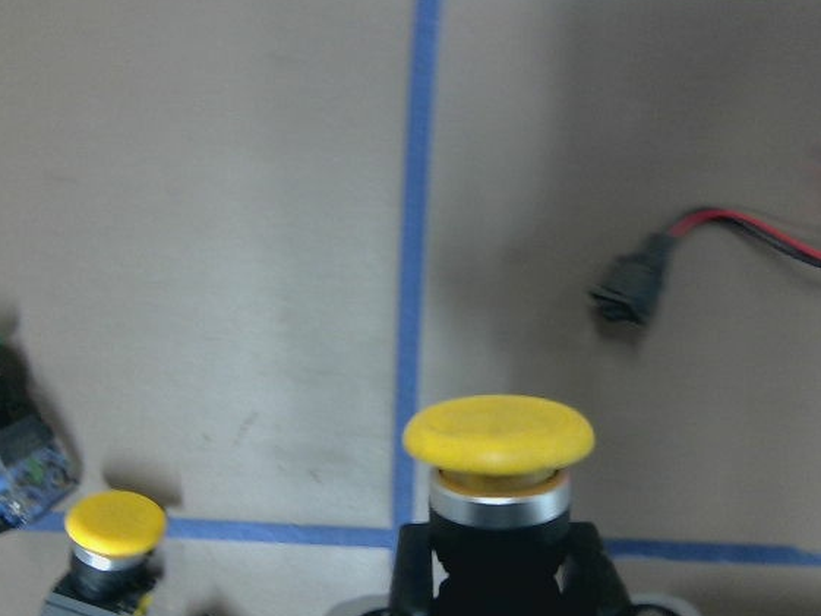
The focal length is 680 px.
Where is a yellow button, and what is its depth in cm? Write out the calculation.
Position in the image: (489, 435)
Edges: (404, 435), (593, 435)
Span in pixels = 593 - 404 = 189 px
Physical span ≈ 4.0 cm
Depth = focal length · physical span / span in pixels = 680 · 4.0 / 189 = 14.4 cm
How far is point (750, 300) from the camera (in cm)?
28.0
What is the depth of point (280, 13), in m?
0.263
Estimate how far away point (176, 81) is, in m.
0.269
